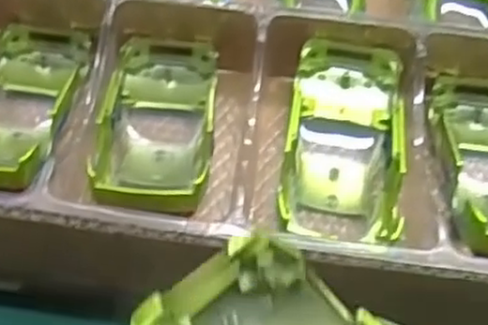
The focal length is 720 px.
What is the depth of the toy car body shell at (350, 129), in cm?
35.7
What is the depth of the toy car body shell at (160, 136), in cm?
36.2
